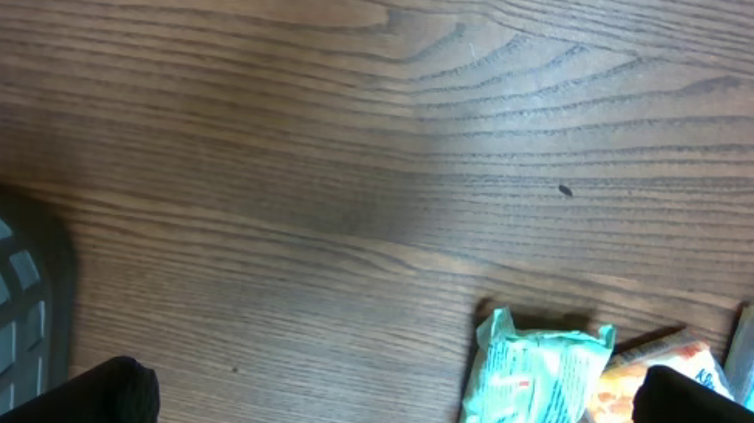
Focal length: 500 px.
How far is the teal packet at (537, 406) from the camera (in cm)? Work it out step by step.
Real size ≈ 6.4 cm
Endpoints: (466, 393), (581, 415)
Apparent size = √((581 - 466)² + (415 - 393)²) = 117 px
Depth = focal length × real size / apparent size = 500 × 6.4 / 117 = 27.4 cm
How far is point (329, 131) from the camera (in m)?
0.268
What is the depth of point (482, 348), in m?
0.279
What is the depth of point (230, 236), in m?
0.283
